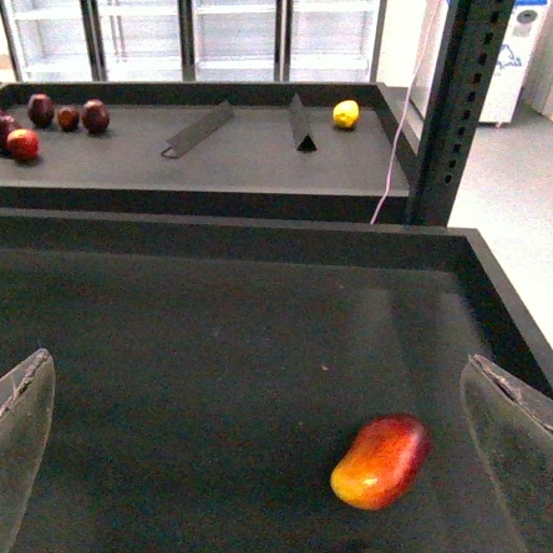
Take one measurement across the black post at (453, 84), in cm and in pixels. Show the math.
Physical size ~ 6.9 cm
Edges: (435, 79), (485, 94)
Apparent size = sqrt((485 - 435)**2 + (94 - 79)**2) = 52 px
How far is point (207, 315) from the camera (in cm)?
72.2
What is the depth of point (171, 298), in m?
0.757
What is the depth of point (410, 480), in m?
0.463
